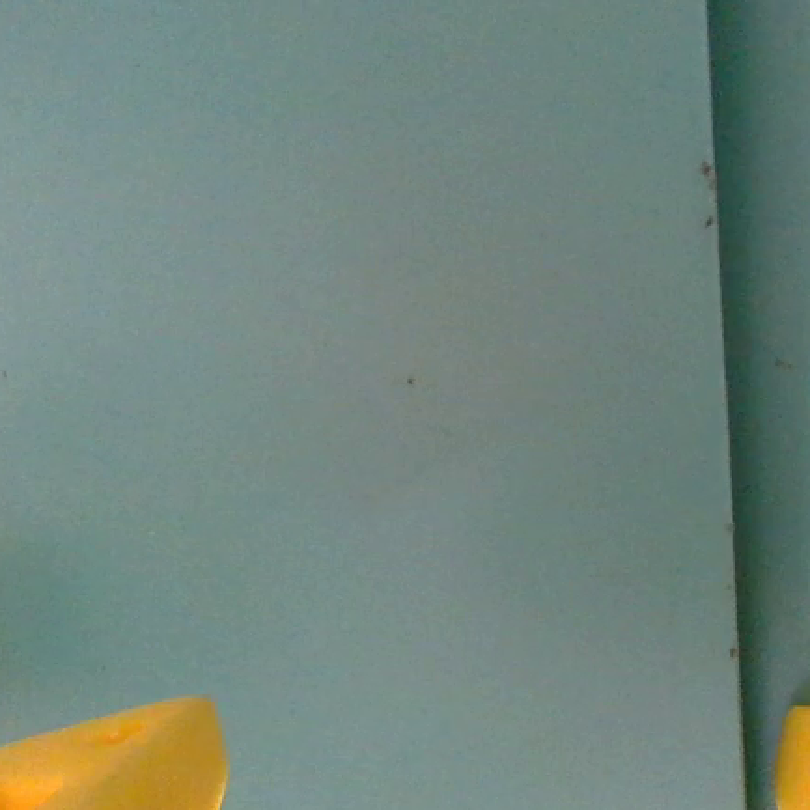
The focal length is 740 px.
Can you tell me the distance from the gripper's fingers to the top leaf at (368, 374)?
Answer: 5.3 cm.
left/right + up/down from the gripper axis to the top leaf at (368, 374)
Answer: Left by 2.0 cm and up by 3.7 cm.
